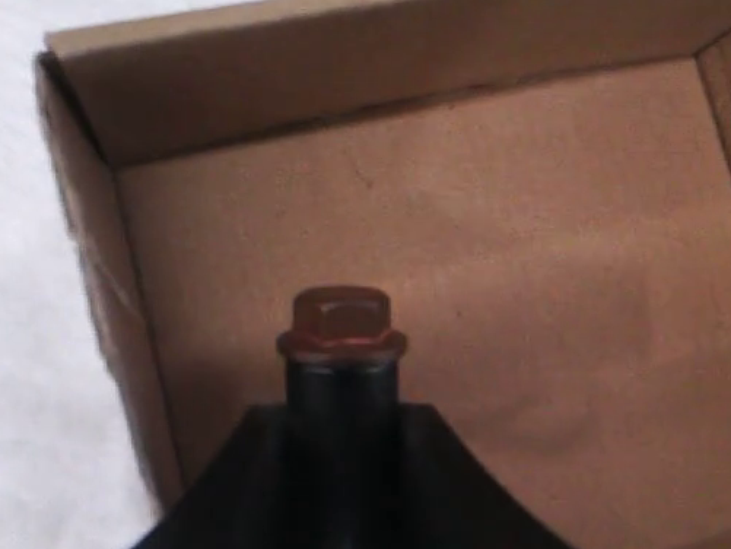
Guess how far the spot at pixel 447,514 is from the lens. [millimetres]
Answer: 84 mm.
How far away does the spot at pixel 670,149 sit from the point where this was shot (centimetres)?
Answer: 18 cm.
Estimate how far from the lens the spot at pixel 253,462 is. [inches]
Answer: 4 in.
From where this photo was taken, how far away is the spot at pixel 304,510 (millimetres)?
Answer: 106 mm.
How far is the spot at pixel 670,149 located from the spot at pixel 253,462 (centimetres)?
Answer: 13 cm.
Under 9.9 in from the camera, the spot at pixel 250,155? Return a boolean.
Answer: True
